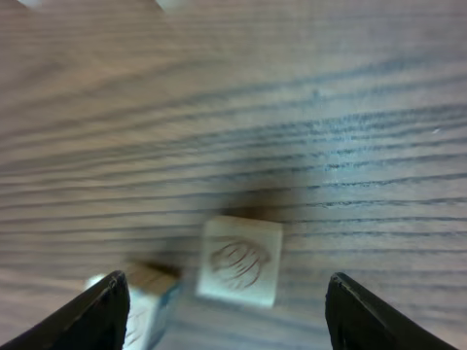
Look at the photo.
<question>If the hand keeps moving straight where it points, how far until the fingertips are level with the block at (242, 241)?
A) 1.2 centimetres
B) 3.2 centimetres
C) 5.2 centimetres
D) 1.9 centimetres</question>
<answer>C) 5.2 centimetres</answer>
<question>Compute the lateral displacement of the block at (242, 241) from the center of the fingertips. In cm, please.</question>
<answer>0.8 centimetres to the right</answer>
